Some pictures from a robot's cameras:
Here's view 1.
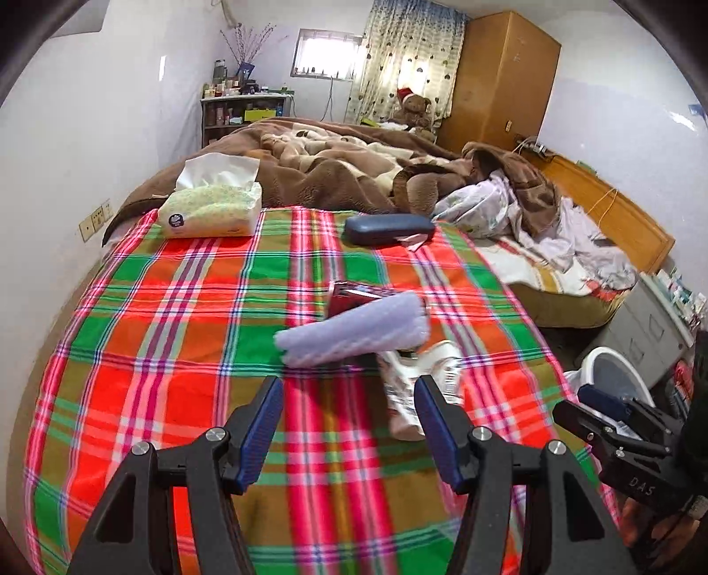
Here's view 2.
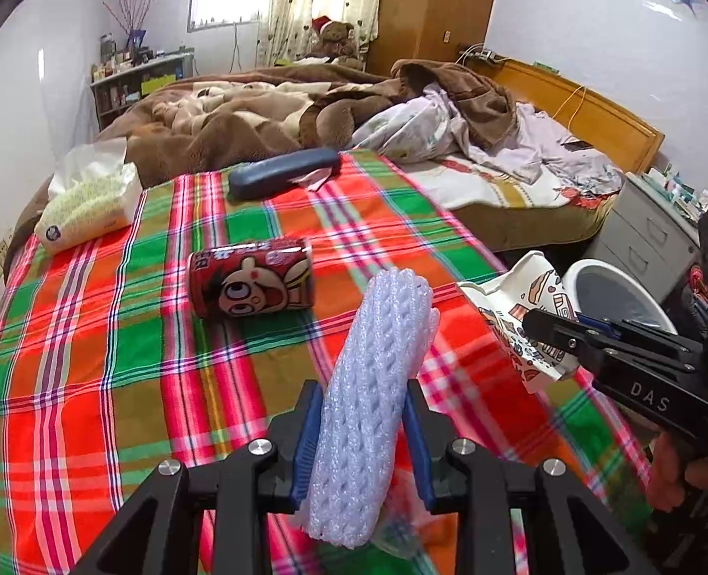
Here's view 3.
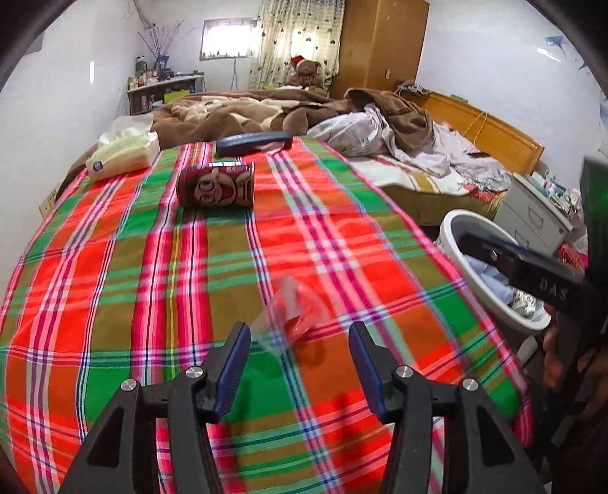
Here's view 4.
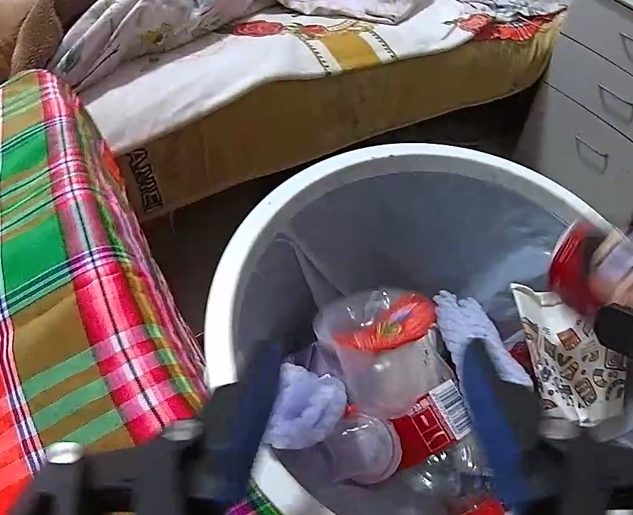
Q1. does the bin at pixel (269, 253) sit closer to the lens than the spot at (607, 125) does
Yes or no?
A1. Yes.

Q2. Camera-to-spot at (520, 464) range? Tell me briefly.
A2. The spot at (520, 464) sits about 6.7 cm away.

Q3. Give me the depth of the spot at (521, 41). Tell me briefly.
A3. Depth: 73.9 cm.

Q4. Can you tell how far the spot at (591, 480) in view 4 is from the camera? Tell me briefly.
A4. Depth: 5.4 cm.

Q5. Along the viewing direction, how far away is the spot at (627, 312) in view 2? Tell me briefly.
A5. Approximately 31.3 cm.

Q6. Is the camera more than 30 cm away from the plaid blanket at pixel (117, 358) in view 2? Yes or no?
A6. No.

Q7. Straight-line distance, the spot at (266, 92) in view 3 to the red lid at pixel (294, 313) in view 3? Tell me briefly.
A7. My estimate is 162.5 cm.

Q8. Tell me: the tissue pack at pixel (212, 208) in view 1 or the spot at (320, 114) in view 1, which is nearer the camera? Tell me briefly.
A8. The tissue pack at pixel (212, 208) in view 1, I think.

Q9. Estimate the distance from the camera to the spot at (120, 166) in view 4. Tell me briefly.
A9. It's about 49.0 cm away.

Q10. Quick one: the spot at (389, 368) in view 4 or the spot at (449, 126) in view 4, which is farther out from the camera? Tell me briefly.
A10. I'd go with the spot at (449, 126) in view 4.

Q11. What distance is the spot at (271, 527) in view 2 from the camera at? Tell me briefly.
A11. 11.9 cm from the camera.

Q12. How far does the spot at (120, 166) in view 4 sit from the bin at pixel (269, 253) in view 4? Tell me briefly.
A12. Roughly 37.7 cm in a straight line.

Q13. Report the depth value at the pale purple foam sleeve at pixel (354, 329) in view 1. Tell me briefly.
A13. Looks like 17.7 cm.

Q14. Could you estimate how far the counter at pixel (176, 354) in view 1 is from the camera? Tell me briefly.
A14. Roughly 19.2 cm from the viewpoint.

